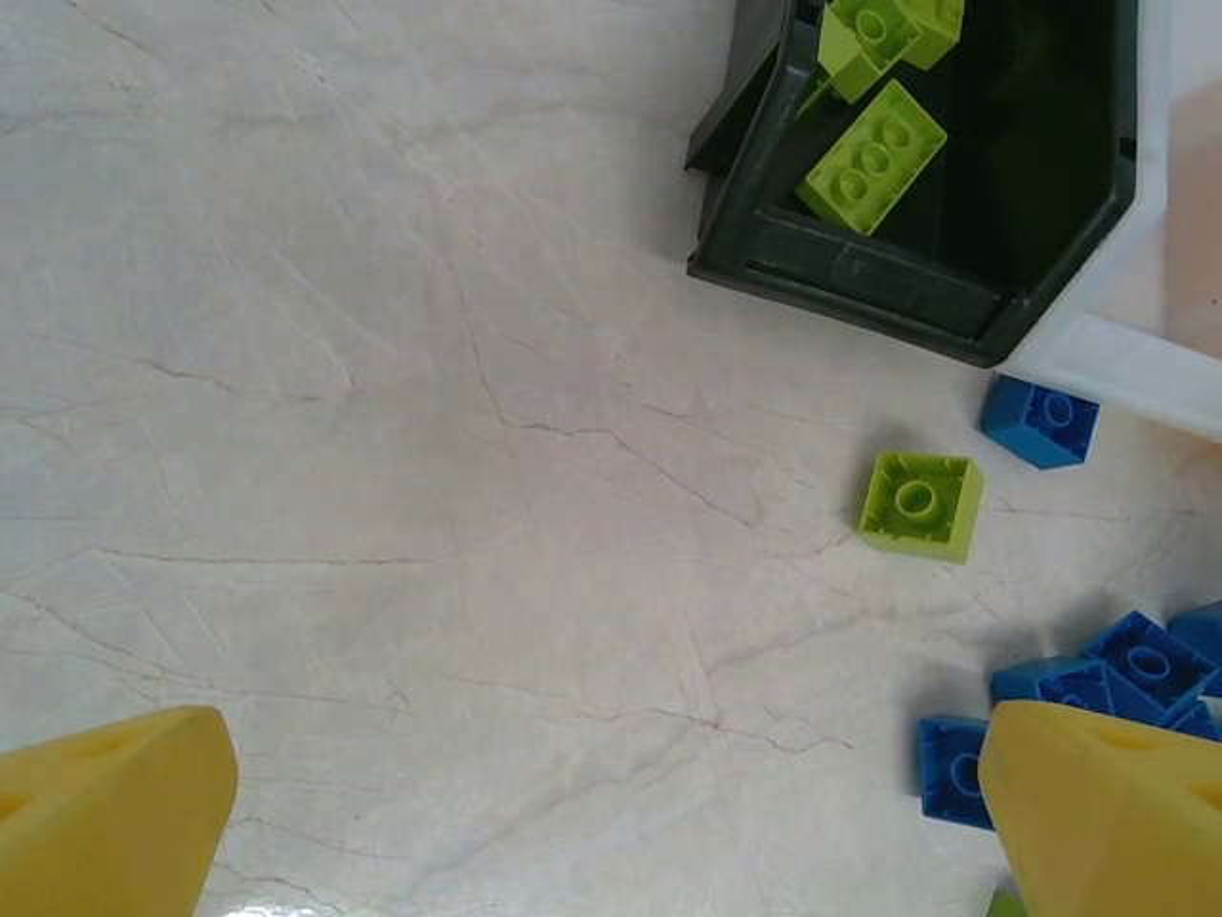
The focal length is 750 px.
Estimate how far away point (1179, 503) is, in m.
0.32
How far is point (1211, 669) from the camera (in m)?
0.26
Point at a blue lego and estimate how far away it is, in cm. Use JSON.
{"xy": [1045, 425], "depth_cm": 27.7}
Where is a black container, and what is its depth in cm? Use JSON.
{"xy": [1028, 186], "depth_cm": 26.0}
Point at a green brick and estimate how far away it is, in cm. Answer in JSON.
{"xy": [923, 501], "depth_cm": 25.7}
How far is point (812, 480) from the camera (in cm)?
26.9
